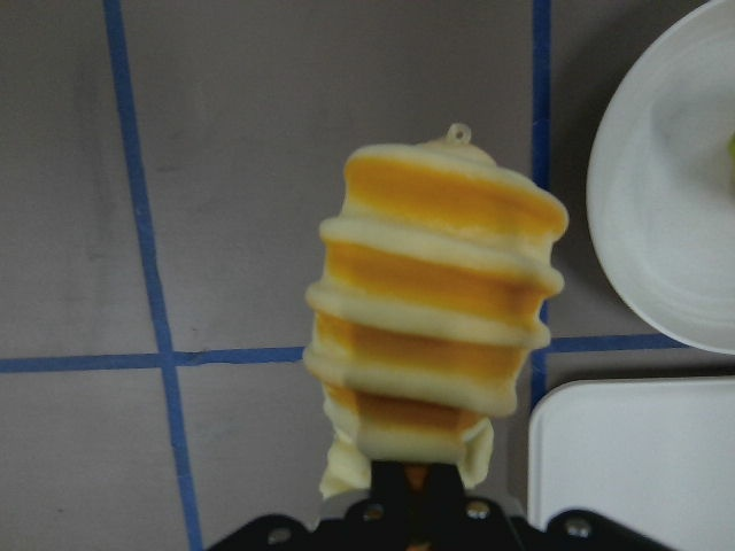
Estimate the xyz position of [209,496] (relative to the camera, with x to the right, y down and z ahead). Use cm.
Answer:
(-11.0, 15.1, 36.7)

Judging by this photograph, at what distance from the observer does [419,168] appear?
0.121 m

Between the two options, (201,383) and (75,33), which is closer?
(75,33)

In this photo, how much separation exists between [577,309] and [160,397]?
272mm

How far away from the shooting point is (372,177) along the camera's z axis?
0.124 meters

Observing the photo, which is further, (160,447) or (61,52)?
(160,447)

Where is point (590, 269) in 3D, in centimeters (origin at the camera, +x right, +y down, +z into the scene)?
(13.3, -0.5, 32.0)

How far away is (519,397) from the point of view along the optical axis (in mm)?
342

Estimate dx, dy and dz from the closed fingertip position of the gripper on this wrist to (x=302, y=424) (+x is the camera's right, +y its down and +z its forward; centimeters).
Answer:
(-5.6, 3.9, 19.1)

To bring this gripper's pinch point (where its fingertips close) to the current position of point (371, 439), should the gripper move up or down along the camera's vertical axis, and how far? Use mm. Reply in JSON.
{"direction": "up", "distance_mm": 21}

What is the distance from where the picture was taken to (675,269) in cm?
31.0

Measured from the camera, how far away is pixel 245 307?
1.091 ft

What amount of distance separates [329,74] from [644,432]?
0.960 ft

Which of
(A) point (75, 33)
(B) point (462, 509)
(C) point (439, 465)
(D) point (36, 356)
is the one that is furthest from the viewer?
(D) point (36, 356)

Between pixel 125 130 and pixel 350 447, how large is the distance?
25.8cm

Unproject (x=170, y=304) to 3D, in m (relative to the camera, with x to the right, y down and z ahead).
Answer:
(-0.124, 0.017, 0.334)

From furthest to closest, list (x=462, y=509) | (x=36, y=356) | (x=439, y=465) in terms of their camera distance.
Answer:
1. (x=36, y=356)
2. (x=439, y=465)
3. (x=462, y=509)

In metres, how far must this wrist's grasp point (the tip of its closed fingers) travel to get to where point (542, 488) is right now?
0.231

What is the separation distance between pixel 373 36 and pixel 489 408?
0.235 metres

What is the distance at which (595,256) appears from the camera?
318 mm

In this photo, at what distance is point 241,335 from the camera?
33.7 cm

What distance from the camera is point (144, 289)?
0.332m

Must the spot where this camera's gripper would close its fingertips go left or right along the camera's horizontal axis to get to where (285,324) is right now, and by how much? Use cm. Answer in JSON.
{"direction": "left", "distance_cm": 6.5}

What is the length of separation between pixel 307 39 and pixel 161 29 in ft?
0.266

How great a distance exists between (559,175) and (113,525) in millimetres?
380

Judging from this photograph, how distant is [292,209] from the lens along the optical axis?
31.6 centimetres

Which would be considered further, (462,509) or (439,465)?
(439,465)
